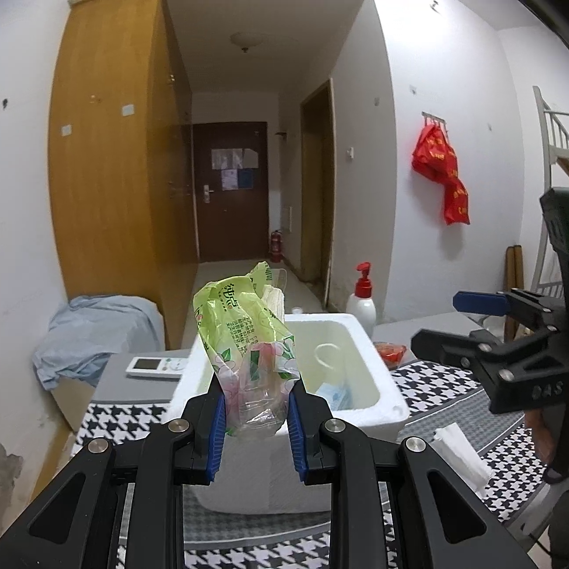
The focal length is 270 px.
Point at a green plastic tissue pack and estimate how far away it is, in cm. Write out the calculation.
Location: (249, 348)
Endpoints: (211, 364), (294, 341)
Size in pixels = sqrt((294 - 211)^2 + (364 - 341)^2) = 86 px
True size: about 3.6 cm
Depth = focal length * true size / size in pixels = 270 * 3.6 / 86 = 11.3 cm
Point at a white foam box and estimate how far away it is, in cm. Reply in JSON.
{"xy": [257, 479], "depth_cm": 18.8}
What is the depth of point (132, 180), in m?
1.117
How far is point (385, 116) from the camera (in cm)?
110.9
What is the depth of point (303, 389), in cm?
10.0
